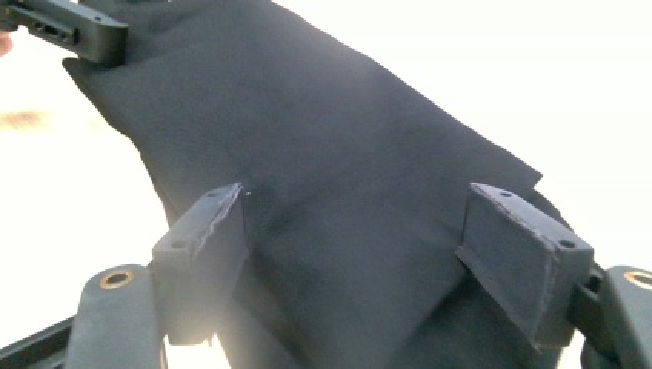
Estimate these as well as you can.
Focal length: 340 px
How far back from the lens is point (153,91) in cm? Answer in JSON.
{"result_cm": 18.7}

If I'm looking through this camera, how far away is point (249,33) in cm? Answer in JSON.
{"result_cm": 20.8}

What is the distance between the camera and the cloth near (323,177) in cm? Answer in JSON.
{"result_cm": 16.2}

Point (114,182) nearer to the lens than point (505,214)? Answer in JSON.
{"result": false}

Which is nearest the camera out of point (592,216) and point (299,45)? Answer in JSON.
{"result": "point (592,216)"}

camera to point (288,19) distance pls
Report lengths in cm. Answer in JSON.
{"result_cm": 21.6}

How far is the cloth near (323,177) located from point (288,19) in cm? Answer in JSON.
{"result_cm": 11.9}

